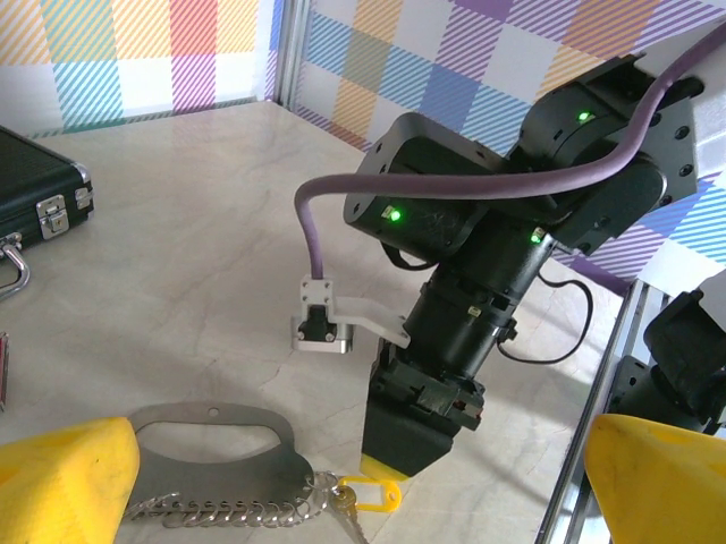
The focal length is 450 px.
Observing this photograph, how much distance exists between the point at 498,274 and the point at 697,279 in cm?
57.3

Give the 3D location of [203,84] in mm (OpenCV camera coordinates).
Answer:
(-266, -329, 770)

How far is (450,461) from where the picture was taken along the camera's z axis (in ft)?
1.181

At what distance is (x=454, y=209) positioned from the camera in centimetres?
22.5

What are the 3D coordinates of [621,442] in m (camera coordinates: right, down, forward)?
(0.049, 0.031, 0.082)

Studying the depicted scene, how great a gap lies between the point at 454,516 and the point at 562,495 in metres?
0.103

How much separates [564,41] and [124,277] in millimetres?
640

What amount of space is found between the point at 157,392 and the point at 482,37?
66.4cm

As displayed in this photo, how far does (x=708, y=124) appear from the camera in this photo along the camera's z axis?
199 mm

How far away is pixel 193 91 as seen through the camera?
0.760 meters

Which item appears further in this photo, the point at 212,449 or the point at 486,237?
the point at 212,449

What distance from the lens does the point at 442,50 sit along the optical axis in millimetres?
721

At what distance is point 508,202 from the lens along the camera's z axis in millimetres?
217

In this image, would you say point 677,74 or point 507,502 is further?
point 507,502

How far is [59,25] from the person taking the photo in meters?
0.552

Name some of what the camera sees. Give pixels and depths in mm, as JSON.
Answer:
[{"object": "table", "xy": [227, 295], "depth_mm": 440}]

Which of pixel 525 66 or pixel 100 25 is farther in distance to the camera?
pixel 525 66

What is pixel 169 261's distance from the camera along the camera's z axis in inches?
18.00
